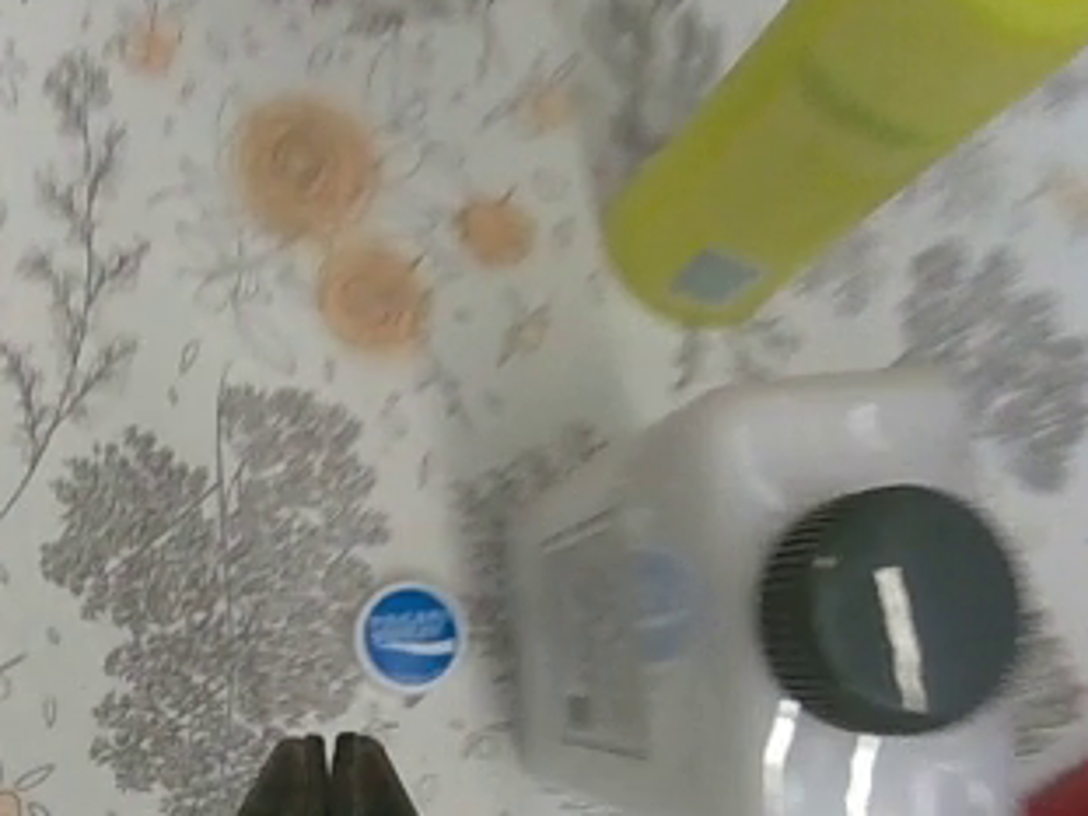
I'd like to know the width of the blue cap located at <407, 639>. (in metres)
roughly 0.028 m
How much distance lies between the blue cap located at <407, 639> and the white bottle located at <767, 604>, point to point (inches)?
roughly 6.2 in
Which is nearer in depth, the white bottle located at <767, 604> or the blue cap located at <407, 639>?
the white bottle
